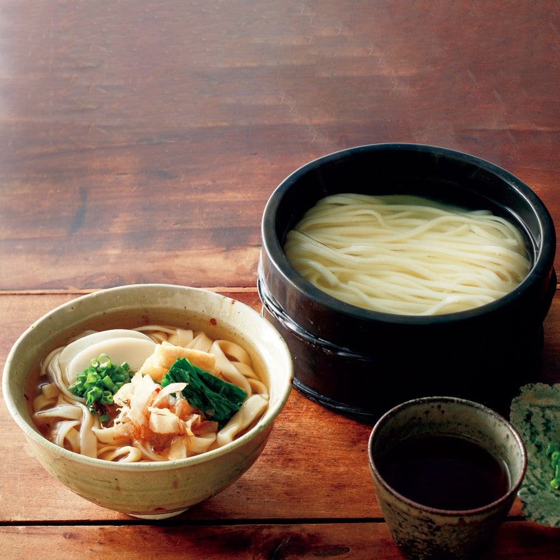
- the fried tofu slice range from camera: 682mm
- the bowl rim located at x=406, y=319 range from camera: 681mm
- the chopped green onion located at x=101, y=382 range from camera: 689mm
- the point at x=239, y=451 range from camera: 634mm
- the point at x=381, y=440 range from camera: 649mm
- the point at x=368, y=223 range from camera: 839mm
- the point at x=277, y=444 distance to camera: 742mm
- the fried tofu slice located at x=170, y=358 distance from the chopped green onion located at x=101, y=382: 47mm
